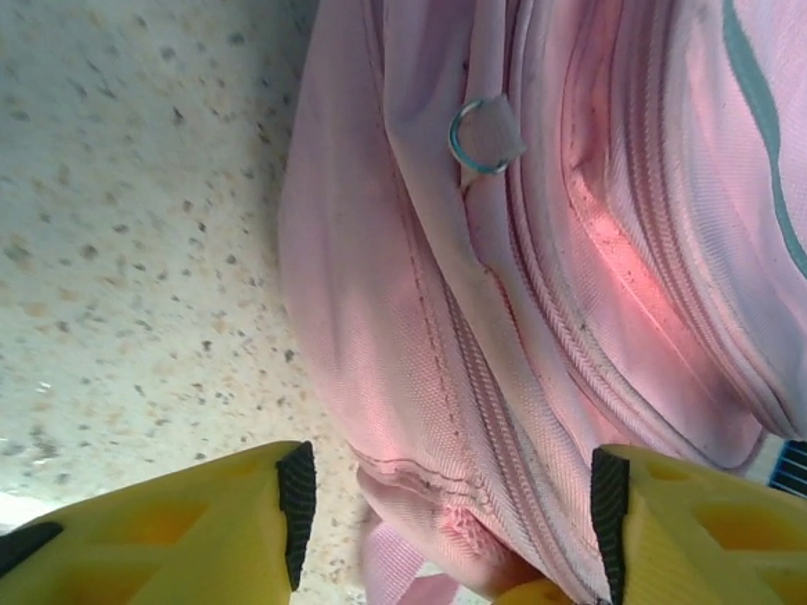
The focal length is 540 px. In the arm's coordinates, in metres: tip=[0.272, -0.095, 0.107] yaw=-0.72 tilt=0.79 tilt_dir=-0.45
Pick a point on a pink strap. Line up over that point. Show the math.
Pink strap: pixel (392, 562)
Spot straight below the gripper: (225, 322)
Gap right in the image ≈ 0.053 m
Gap up in the image ≈ -0.120 m
Image right, in the arm's axes = (cos(yaw), sin(yaw)) = (cos(-0.72), sin(-0.72)) = (0.752, -0.659)
Image up, in the arm's axes = (-sin(yaw), cos(yaw)) = (0.659, 0.752)
Move = gap right × image right + gap up × image up = 0.053 × (0.752, -0.659) + (-0.120) × (0.659, 0.752) = (-0.039, -0.125) m
New position = tip + move = (0.272, -0.095) + (-0.039, -0.125) = (0.233, -0.220) m
Distance to move = √((-0.039)² + (-0.125)²) = 0.131 m
Lined up before the move (within 0.02 m)? 0.131 ≥ 0.02, so no
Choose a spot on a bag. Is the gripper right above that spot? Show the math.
Bag: pixel (576, 209)
Spot straight below the gripper: (225, 322)
Gap right in the image ≈ 0.042 m
Gap up in the image ≈ 0.040 m
Image right, in the arm's axes = (cos(yaw), sin(yaw)) = (cos(-0.72), sin(-0.72)) = (0.752, -0.659)
Image up, in the arm's axes = (-sin(yaw), cos(yaw)) = (0.659, 0.752)
Move = gap right × image right + gap up × image up = 0.042 × (0.752, -0.659) + 0.040 × (0.659, 0.752) = (0.058, 0.002) m
New position = tip + move = (0.272, -0.095) + (0.058, 0.002) = (0.330, -0.093) m
Distance to move = √(0.058² + 0.002²) = 0.058 m
Lined up (within 0.02 m)? 0.058 ≥ 0.02, so no
